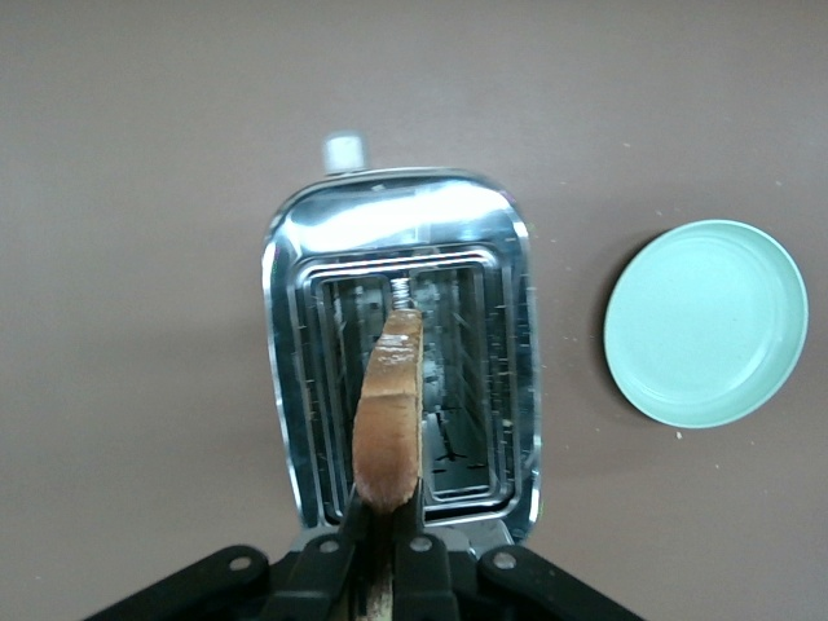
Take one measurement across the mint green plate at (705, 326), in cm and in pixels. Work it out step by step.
Actual size ~ 19.9 cm
Edge pixels: (706, 220), (706, 426)
Size in the image = 426 - 220 = 206 px
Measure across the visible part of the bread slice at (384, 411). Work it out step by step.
Actual size ~ 1.8 cm
Edge pixels: (358, 411), (420, 412)
Size in the image = sqrt((420 - 358)**2 + (412 - 411)**2) = 62 px
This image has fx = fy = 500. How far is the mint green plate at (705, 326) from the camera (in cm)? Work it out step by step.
Depth = focal length * actual size / size in the image = 500 * 19.9 / 206 = 48.3 cm
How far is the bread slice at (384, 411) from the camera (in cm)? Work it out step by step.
Depth = focal length * actual size / size in the image = 500 * 1.8 / 62 = 14.5 cm
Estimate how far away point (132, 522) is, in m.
0.476
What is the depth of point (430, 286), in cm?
28.4
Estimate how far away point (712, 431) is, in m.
0.509
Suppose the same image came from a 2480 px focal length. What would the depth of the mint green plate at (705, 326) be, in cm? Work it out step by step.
Depth = focal length * actual size / size in the image = 2480 * 19.9 / 206 = 239.6 cm
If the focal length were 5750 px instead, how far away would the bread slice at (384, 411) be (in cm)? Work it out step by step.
Depth = focal length * actual size / size in the image = 5750 * 1.8 / 62 = 166.9 cm
